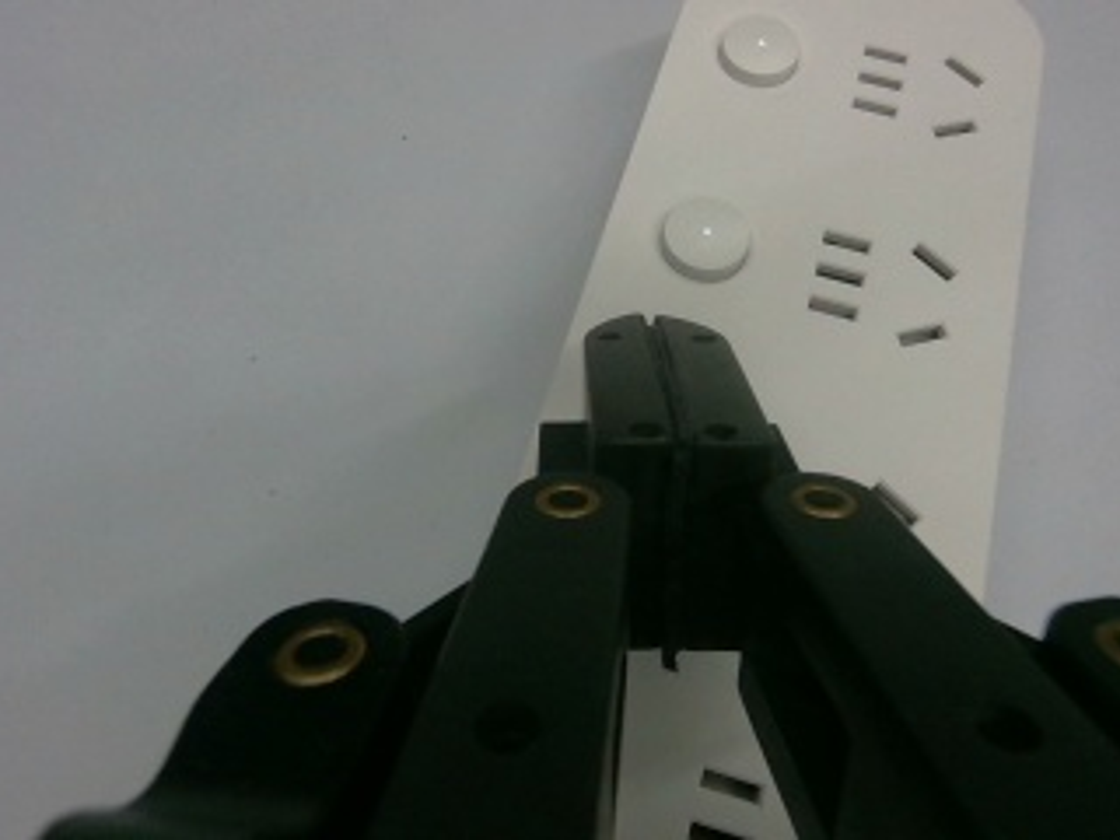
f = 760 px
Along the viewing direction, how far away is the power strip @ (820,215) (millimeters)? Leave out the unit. 129
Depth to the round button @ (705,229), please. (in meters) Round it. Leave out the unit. 0.13
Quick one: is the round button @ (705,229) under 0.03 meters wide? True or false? True.
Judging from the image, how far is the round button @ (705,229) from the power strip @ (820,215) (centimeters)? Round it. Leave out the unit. 2
